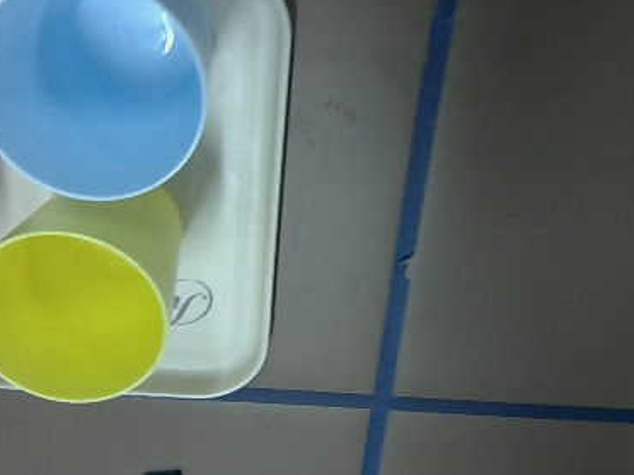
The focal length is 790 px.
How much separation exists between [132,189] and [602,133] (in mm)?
212

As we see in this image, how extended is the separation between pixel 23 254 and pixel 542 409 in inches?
11.00

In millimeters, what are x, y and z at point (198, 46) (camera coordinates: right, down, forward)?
(-40, -64, 264)

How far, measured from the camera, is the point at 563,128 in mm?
354

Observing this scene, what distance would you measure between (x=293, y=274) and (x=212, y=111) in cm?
9.4

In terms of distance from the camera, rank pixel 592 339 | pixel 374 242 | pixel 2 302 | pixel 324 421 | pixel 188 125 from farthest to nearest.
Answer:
pixel 324 421 > pixel 592 339 > pixel 374 242 > pixel 2 302 > pixel 188 125

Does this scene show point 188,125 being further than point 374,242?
No

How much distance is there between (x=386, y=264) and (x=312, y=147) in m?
0.07

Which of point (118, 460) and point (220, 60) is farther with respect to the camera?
point (118, 460)

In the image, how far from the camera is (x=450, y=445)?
445mm

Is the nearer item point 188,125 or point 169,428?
point 188,125

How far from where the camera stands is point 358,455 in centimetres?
45.0

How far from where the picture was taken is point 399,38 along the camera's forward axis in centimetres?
33.5

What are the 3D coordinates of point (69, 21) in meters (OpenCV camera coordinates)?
(-0.098, -0.086, 0.317)

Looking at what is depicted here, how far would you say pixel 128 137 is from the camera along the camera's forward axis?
0.31 metres

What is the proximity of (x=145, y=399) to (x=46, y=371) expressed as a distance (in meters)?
0.11

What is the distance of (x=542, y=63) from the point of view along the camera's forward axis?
339 millimetres

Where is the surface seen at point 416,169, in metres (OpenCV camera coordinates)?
(0.046, -0.032, 0.365)

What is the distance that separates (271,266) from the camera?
37.7 centimetres

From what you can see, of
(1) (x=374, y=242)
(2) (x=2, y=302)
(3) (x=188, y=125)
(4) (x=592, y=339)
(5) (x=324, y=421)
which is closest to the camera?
(3) (x=188, y=125)

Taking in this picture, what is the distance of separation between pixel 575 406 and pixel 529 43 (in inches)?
8.17

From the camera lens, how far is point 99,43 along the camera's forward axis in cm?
32.9

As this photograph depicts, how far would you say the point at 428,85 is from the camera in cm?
34.5
